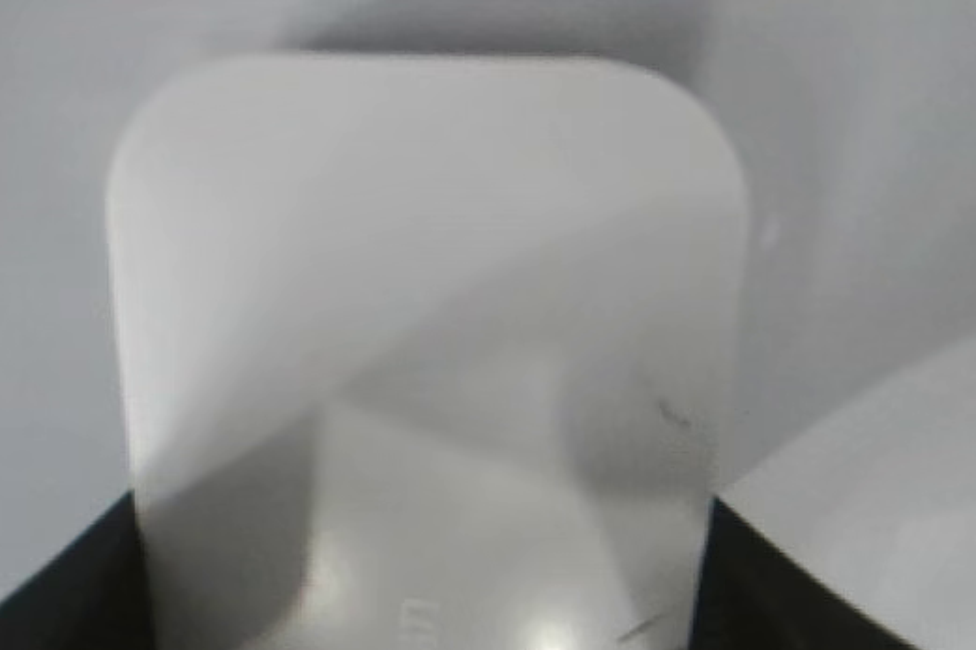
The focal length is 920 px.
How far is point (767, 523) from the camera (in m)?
0.131
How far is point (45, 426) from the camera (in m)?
0.126
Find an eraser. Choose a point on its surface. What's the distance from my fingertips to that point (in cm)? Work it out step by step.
Where the fingertips would meet: pixel (415, 537), depth ≈ 12.1 cm
Eraser: pixel (420, 360), depth ≈ 9.0 cm
Forward = object depth - fingertip depth = 9.0 - 12.1 = -3.1 cm
Right of the fingertips ≈ 0.1 cm
Down from the fingertips ≈ -2.4 cm
Distance = √(forward² + right² + down²) = √((-3.1)² + 0.1² + (-2.4)²) = 3.9 cm
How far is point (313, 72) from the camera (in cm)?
8.3
